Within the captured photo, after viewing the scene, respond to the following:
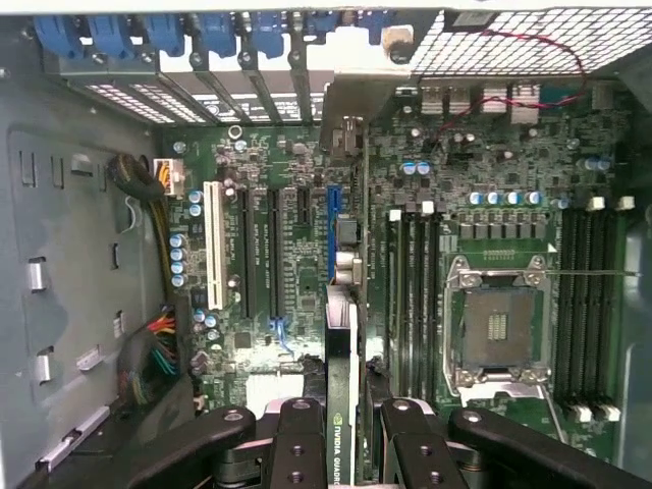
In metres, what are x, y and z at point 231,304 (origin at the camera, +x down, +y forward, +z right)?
(0.039, 0.283, -0.066)

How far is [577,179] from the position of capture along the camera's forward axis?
0.276m

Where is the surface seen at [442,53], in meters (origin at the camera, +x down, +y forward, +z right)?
(-0.098, 0.200, 0.059)

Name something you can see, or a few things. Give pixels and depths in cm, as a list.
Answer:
- gpu (343,336): 13.2 cm

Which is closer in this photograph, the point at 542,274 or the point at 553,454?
the point at 553,454

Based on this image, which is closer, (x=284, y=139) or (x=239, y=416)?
(x=239, y=416)

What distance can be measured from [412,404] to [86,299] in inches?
6.57

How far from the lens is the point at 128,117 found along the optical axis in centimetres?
23.8

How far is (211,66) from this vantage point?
0.547 feet

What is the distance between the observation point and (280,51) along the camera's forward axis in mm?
158

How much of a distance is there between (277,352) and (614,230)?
25.2cm

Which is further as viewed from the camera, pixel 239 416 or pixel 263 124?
pixel 263 124

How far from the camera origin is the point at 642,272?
27.1 cm

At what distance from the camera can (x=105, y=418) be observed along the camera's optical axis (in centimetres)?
20.3

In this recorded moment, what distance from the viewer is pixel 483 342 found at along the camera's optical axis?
28.6 centimetres

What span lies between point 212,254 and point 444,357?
0.179 metres

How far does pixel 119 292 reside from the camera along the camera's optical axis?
0.227m

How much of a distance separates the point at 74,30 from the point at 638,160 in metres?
0.331
